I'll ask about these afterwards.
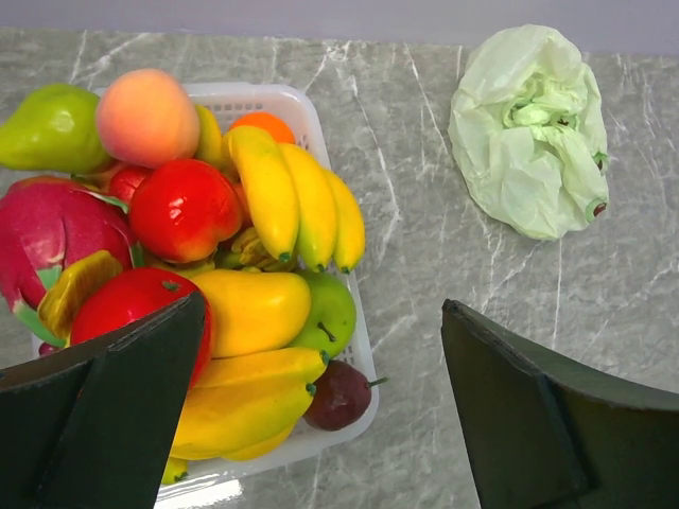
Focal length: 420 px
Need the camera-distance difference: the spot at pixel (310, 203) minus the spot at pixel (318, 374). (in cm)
~4.3 centimetres
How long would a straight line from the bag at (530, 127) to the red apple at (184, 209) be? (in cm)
~43.6 centimetres
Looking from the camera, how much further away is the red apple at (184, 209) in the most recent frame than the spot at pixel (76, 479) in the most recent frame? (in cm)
~20.0 centimetres
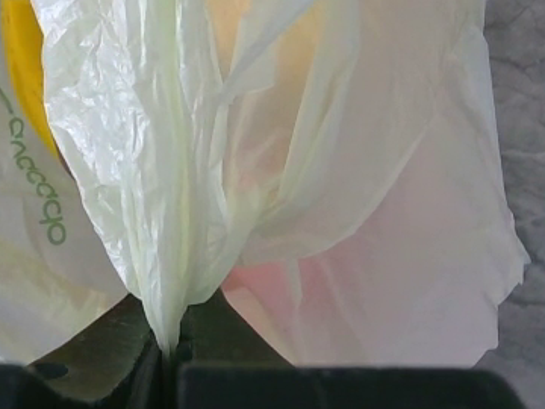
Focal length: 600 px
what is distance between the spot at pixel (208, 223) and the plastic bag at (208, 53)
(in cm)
~3.1 centimetres
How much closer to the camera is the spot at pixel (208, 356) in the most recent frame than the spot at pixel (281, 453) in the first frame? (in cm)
25.9 centimetres
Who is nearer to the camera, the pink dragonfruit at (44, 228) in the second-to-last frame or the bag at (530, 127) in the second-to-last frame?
the pink dragonfruit
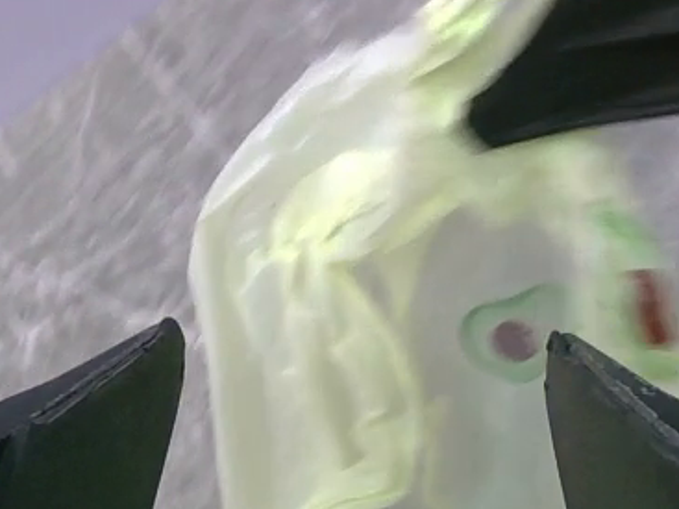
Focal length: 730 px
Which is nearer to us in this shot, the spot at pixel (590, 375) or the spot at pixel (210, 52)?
the spot at pixel (590, 375)
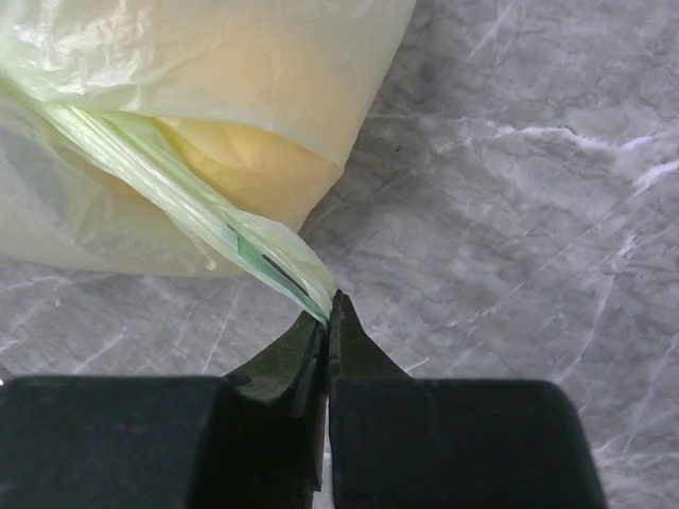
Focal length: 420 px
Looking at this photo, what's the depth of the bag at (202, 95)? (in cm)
~12.2 centimetres
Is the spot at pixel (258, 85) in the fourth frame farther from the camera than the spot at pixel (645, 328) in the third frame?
no
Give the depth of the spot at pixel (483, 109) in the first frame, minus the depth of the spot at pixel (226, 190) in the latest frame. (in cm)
38.1 centimetres
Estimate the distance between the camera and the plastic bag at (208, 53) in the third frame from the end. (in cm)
~10.7 centimetres
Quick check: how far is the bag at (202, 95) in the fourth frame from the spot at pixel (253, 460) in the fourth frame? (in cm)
~10.7 centimetres
